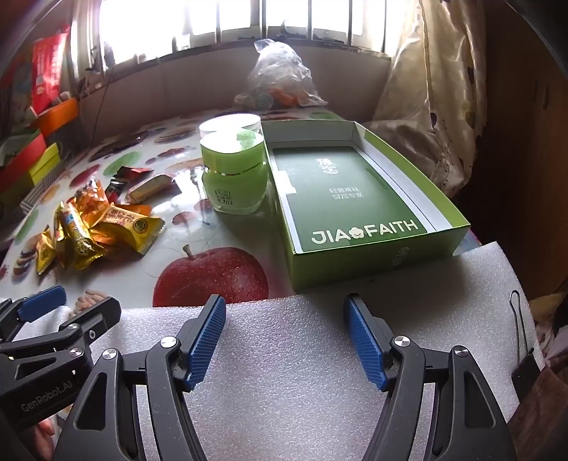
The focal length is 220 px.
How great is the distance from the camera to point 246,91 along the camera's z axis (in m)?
0.461

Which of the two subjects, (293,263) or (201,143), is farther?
(201,143)

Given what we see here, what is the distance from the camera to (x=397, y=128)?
20.00 inches

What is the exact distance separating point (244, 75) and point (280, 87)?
6.51 inches

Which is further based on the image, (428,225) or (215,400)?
(428,225)

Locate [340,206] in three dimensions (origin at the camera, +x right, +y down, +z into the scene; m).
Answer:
(0.052, -0.031, 0.188)

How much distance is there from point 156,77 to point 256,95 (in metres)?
0.336

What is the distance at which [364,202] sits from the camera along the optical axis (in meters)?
0.192

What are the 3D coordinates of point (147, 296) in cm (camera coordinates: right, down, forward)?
(-9.5, 3.9, 12.8)

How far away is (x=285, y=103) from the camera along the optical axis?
0.477 meters

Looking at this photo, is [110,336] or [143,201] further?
[143,201]

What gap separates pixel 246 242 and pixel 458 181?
587 mm

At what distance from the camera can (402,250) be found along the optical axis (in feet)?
0.398

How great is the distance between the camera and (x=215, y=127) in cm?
19.6

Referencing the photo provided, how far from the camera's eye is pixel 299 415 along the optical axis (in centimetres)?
7.9

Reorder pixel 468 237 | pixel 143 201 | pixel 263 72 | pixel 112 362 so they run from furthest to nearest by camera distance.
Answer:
pixel 263 72, pixel 143 201, pixel 468 237, pixel 112 362

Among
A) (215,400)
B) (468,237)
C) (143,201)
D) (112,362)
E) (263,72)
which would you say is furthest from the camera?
(263,72)

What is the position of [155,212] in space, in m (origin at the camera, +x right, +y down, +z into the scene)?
(-0.128, -0.029, 0.192)

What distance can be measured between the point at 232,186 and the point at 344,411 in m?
0.163

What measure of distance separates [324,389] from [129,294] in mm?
142

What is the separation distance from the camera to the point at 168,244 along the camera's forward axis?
162 mm

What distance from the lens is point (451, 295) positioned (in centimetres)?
11.8

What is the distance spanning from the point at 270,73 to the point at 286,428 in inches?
23.34
